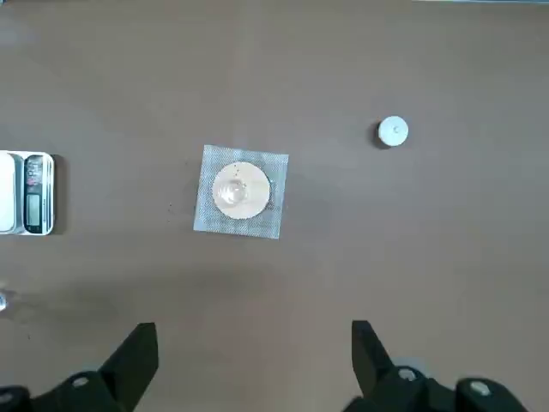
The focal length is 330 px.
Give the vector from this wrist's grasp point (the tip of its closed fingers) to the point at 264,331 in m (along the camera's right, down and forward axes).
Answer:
(-0.012, 0.178, 0.465)

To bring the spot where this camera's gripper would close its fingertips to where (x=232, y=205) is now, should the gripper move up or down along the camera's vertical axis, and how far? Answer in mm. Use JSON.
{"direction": "up", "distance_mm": 57}

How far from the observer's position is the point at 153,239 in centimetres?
61.2

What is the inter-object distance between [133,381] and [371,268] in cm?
55.1

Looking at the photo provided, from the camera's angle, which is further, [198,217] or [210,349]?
[210,349]

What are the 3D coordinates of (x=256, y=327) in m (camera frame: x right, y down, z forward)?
(-0.037, 0.225, 0.620)

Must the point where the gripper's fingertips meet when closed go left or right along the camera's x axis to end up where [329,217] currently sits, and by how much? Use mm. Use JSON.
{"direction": "right", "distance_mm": 108}

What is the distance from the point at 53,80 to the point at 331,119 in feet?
1.672

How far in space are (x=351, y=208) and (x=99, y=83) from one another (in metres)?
0.512

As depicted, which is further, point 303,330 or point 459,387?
point 303,330

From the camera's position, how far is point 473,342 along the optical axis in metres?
0.624

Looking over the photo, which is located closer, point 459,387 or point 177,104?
point 459,387

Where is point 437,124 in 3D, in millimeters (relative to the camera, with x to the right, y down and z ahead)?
(296, -153, 605)

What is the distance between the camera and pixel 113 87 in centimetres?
59.9

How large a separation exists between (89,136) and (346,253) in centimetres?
51.7

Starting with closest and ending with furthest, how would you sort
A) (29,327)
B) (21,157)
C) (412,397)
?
1. (412,397)
2. (21,157)
3. (29,327)

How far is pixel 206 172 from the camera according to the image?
0.487 meters

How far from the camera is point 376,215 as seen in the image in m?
0.612

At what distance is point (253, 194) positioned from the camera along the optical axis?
48.4cm

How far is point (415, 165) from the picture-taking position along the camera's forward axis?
0.608 m

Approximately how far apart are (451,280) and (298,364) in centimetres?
32.7

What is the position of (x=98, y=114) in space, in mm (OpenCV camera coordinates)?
(-323, -169, 601)

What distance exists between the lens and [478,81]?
1.975ft

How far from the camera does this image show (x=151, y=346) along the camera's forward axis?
13.6 cm

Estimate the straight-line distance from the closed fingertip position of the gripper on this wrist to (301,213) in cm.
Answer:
46.1

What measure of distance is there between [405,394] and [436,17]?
69.2cm

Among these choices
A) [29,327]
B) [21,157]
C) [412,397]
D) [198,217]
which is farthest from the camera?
[29,327]
